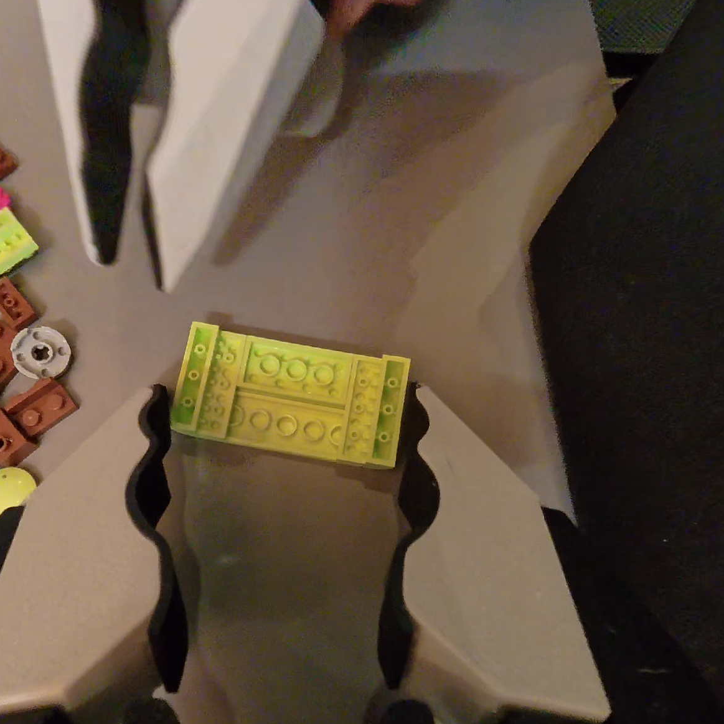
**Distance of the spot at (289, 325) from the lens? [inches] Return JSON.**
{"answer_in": 6.3}

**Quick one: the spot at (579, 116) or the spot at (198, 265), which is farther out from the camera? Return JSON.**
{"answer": "spot at (579, 116)"}

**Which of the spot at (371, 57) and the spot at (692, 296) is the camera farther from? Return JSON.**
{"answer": "spot at (371, 57)"}

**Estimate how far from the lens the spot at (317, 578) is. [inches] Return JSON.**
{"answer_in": 5.2}

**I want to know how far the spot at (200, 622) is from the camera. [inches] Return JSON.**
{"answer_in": 4.8}

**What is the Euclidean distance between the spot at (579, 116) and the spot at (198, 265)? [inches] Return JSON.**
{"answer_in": 5.6}

